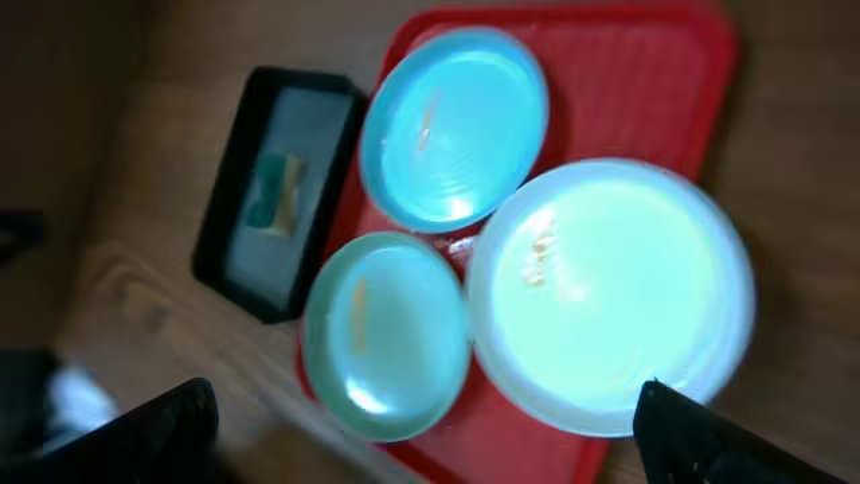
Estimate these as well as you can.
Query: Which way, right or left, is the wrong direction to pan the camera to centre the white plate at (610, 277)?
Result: left
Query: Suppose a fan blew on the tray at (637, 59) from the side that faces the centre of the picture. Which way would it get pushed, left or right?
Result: right
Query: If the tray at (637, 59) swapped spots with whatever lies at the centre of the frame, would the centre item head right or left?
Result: right
